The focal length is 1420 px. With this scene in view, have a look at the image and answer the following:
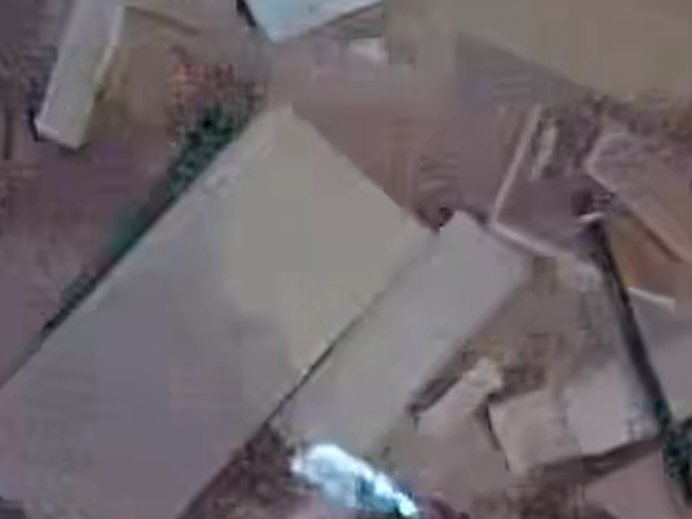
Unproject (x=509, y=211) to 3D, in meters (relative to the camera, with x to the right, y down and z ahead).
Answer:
(0.066, -0.019, 0.598)

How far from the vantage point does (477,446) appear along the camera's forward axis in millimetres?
578

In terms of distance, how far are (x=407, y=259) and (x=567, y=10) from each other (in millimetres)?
122

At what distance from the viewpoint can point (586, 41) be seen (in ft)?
2.006

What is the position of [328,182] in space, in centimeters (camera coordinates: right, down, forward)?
(-0.8, -3.2, 60.3)

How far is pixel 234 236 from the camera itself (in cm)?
59.5

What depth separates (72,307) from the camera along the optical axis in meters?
0.576

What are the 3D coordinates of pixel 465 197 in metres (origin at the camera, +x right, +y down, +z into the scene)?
(0.049, -0.025, 0.600)

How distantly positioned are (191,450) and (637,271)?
19.4cm

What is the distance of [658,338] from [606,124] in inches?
3.56

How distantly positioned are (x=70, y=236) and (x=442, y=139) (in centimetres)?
16.0

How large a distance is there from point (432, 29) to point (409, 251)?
0.305 ft

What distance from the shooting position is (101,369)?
0.570m

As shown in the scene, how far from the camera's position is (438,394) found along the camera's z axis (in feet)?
1.920

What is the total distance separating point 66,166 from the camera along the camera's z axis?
585 millimetres

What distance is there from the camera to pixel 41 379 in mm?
565

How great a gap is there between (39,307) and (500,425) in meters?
0.193

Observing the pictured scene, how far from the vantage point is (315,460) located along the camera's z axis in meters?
0.522
